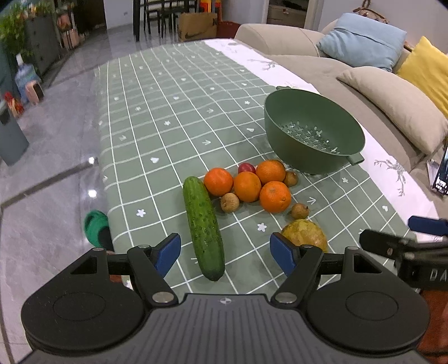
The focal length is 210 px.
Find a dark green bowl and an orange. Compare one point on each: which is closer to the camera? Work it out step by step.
Dark green bowl: at (310, 132), depth ≈ 42.4 cm
Orange: at (274, 195), depth ≈ 27.7 cm
Depths: 27.7 < 42.4
Closer to the camera: orange
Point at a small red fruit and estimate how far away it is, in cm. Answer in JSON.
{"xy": [245, 167], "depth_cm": 32.4}
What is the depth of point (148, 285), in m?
0.066
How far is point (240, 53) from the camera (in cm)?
71.0
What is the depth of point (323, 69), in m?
0.679
